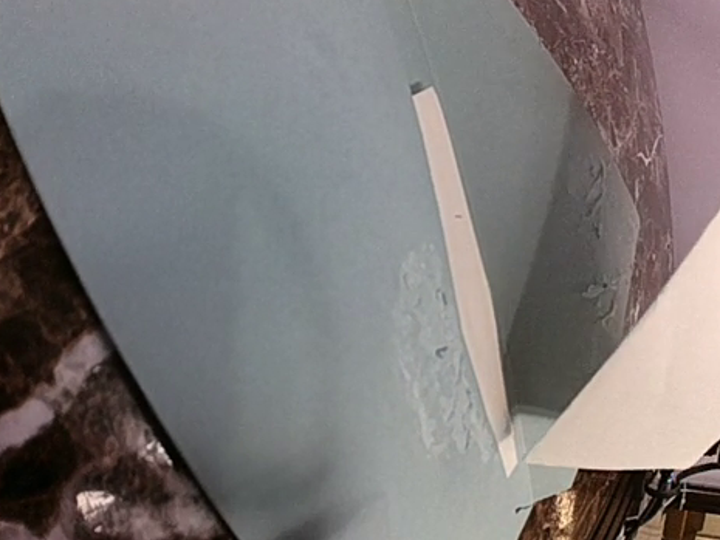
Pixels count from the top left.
| distance from the spot at <672, 17> to the spot at <254, 141> (cm) | 67 |
| camera-nearest of the spot at <254, 141> and the spot at <423, 488> | spot at <254, 141> |
| farther one between the spot at <483, 160> and the spot at <341, 376> | spot at <483, 160> |
| the spot at <197, 350> depth (from camera) (cm) | 8 |
